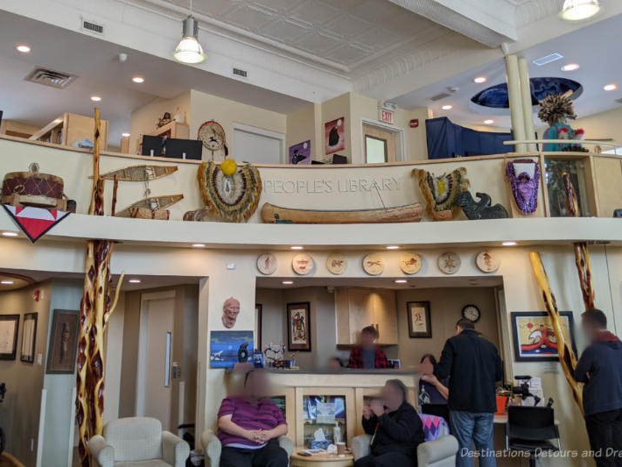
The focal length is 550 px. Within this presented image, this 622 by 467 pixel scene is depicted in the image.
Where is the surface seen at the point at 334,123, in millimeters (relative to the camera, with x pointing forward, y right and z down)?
(10803, 465, -2169)

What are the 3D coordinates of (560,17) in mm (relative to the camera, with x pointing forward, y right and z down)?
(5837, 2655, -2291)

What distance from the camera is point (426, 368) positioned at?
236 inches

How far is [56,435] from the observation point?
7.14 m

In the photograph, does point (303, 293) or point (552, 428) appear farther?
point (303, 293)

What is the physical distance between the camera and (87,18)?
840 centimetres

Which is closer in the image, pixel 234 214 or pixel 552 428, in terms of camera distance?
pixel 552 428

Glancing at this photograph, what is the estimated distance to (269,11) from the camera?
927cm

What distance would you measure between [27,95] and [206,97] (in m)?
4.01

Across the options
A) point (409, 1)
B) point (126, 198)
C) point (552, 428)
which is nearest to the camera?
point (552, 428)

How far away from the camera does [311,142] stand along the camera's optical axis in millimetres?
10945

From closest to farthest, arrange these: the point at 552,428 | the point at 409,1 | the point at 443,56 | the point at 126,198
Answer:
the point at 552,428, the point at 126,198, the point at 409,1, the point at 443,56

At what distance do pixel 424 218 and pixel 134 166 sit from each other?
3.72m

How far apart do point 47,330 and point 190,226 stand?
2678 mm

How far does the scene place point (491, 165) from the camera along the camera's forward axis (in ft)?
23.5

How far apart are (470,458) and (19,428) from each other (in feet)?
20.8

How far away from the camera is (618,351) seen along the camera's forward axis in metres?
5.42

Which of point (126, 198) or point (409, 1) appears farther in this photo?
point (409, 1)

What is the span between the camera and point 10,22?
7.96 metres

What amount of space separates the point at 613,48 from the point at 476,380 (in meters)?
7.05

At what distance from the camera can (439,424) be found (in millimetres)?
5218

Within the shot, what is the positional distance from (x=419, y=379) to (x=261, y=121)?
6764mm

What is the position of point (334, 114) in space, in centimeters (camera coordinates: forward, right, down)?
(1087, 47, -236)
